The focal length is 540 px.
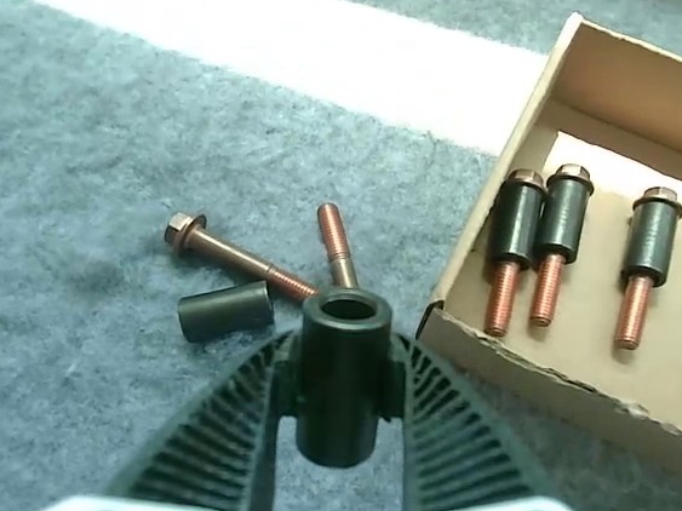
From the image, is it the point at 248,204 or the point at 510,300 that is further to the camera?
the point at 248,204

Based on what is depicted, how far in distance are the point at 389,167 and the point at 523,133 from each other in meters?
0.072

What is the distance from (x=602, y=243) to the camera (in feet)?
0.797

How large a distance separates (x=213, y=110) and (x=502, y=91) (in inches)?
5.83

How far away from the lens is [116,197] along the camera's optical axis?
25.0 cm

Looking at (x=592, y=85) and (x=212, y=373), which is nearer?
(x=212, y=373)

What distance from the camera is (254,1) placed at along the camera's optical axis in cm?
30.4

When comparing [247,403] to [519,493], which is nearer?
[519,493]

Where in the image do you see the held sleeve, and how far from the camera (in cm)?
(341, 377), 11.4 cm

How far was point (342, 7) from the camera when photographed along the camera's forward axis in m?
0.304

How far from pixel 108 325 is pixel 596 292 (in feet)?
0.671

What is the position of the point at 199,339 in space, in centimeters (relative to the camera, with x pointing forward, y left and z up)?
(21.8, 5.5, -3.3)

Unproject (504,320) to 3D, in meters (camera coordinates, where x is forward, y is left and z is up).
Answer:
(0.217, -0.066, -0.026)

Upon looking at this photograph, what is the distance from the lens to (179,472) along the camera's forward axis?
0.085 meters

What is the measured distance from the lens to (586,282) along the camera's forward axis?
235mm

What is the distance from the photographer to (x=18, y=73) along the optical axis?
0.279 m

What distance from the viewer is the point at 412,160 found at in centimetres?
26.2

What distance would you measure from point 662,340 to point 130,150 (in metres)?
0.251
